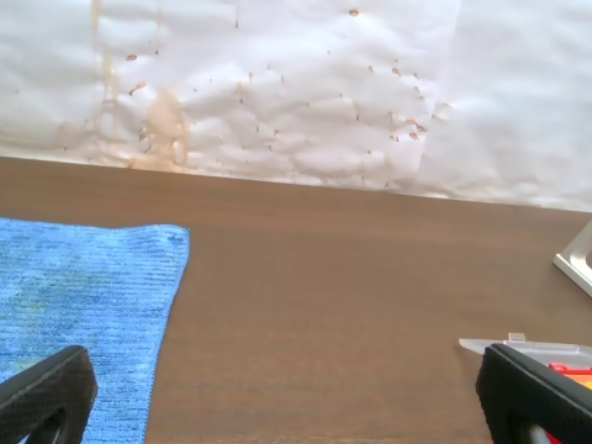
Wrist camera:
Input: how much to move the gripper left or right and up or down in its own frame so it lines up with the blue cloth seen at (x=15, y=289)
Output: 24.2 centimeters left / 13.3 centimeters down
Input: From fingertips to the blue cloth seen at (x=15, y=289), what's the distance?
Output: approx 34.0 centimeters
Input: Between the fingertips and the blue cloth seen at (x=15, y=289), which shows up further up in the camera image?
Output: the blue cloth seen at (x=15, y=289)
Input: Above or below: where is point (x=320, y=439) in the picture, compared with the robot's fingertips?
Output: below
